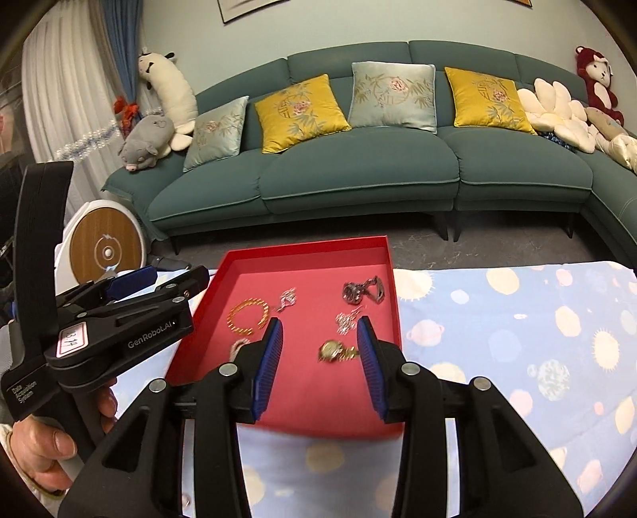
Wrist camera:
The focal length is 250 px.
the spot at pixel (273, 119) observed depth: 104 cm
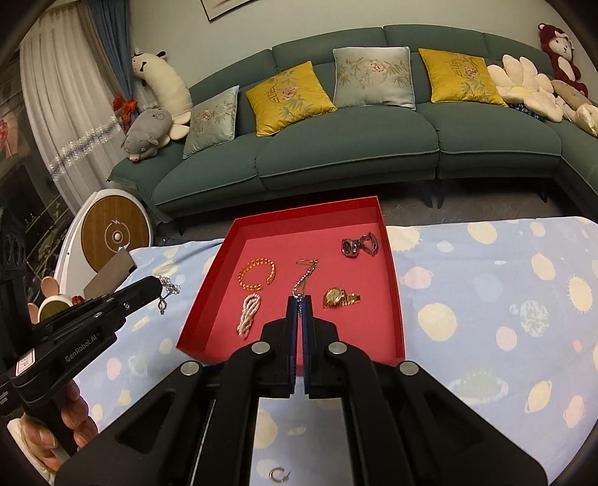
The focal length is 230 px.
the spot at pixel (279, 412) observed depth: 19 cm
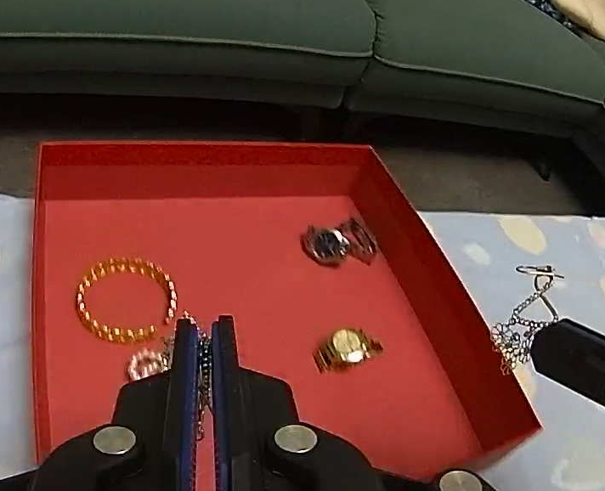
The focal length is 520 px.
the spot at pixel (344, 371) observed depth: 30 cm
